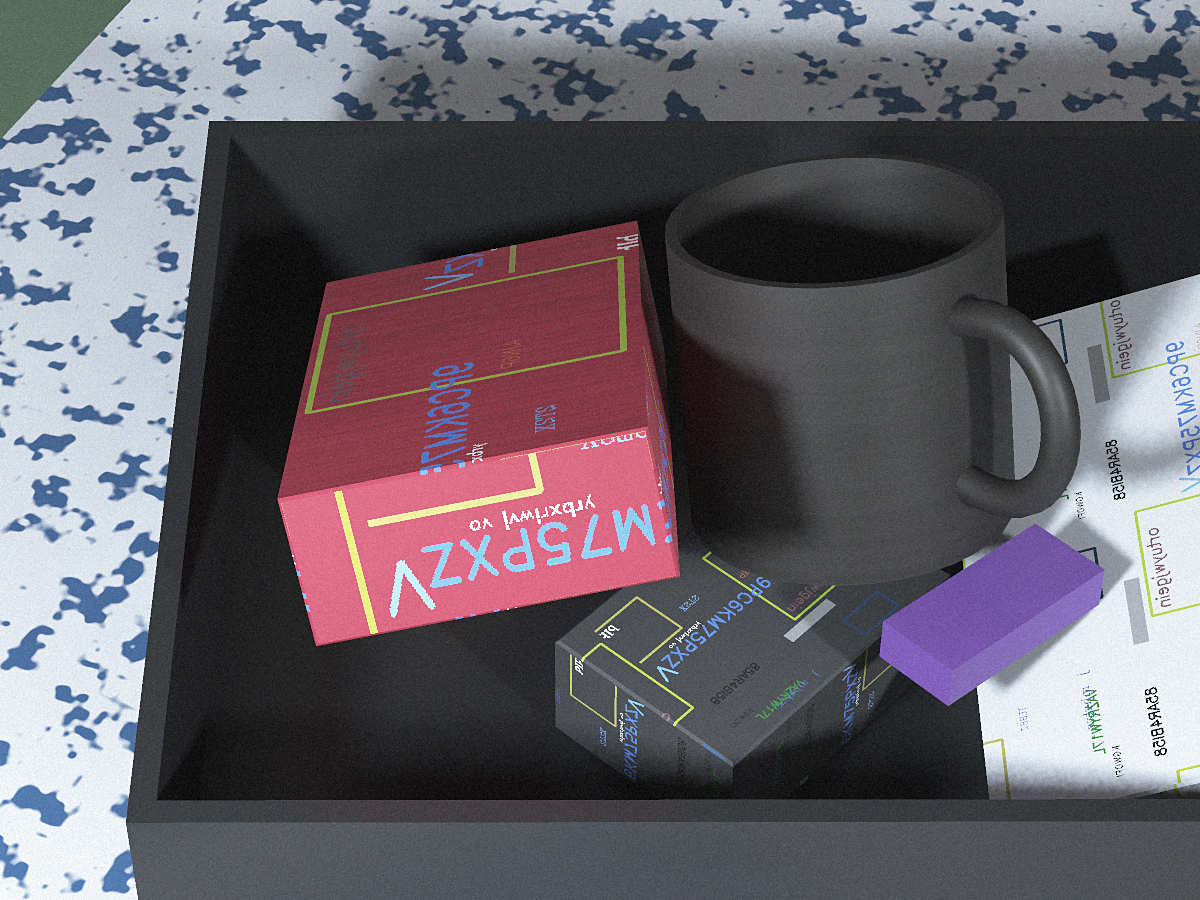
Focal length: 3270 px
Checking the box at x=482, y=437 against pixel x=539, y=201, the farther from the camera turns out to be pixel x=539, y=201.
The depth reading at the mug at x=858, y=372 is 82.4 centimeters.
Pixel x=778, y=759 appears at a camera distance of 86.3 centimeters.
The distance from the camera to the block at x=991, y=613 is 84.6 centimeters.
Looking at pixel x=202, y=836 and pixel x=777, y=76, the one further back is pixel x=777, y=76.
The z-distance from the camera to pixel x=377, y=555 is 78.8 centimeters.
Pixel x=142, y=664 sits 91.7 centimeters from the camera.
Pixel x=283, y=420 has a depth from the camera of 98.0 centimeters.
